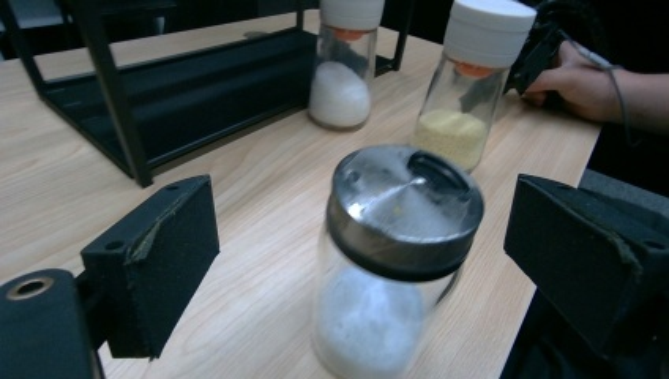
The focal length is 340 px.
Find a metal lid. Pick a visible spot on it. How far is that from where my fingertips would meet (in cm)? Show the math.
Where the fingertips would meet: pixel (365, 209), depth: about 11.2 cm
Metal lid: pixel (396, 229), depth: about 12.7 cm
Ahead = object depth - fingertip depth = 12.7 - 11.2 = 1.5 cm
Right of the fingertips: about 1.3 cm
Down from the fingertips: about 0.8 cm
Distance = sqrt(ahead^2 + right^2 + down^2) = sqrt(1.5^2 + 1.3^2 + 0.8^2) = 2.1 cm
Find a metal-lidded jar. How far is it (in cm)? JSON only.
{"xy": [382, 210], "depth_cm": 13.4}
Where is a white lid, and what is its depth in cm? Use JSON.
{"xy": [488, 27], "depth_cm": 27.9}
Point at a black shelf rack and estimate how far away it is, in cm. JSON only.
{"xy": [152, 109], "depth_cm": 37.7}
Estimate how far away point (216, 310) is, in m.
0.22
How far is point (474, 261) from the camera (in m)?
0.28
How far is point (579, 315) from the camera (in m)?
0.08
